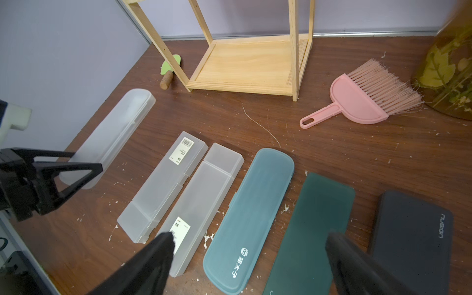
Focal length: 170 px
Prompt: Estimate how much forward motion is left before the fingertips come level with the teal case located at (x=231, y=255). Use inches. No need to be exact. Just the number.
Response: 4

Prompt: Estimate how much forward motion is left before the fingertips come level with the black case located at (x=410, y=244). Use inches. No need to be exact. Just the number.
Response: 3

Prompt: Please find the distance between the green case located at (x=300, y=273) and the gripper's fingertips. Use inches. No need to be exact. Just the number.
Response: 7

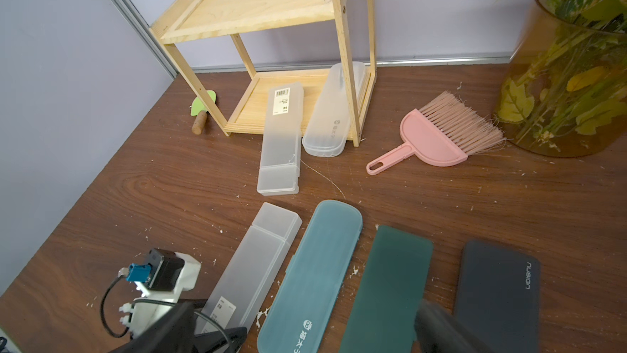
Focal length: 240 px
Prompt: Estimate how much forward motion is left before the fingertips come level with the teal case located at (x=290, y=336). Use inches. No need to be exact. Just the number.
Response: 5

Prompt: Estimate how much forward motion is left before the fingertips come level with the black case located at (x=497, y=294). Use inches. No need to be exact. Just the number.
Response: 5

